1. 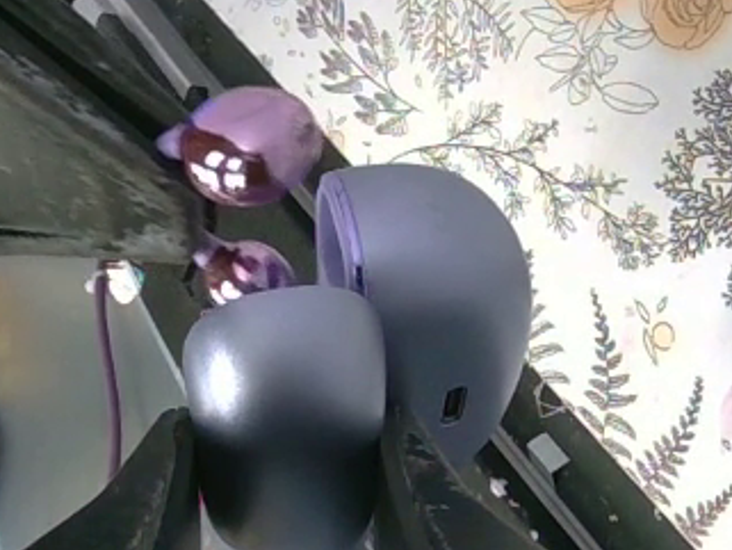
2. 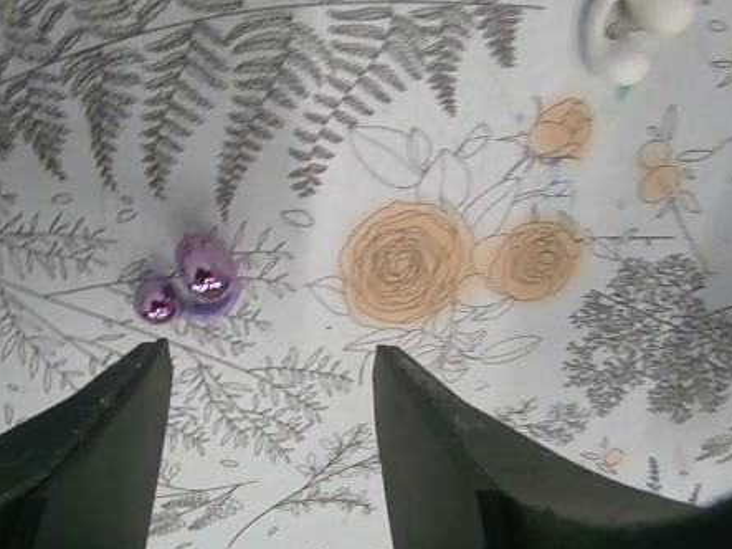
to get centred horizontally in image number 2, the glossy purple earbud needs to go right.
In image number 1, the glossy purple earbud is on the left.
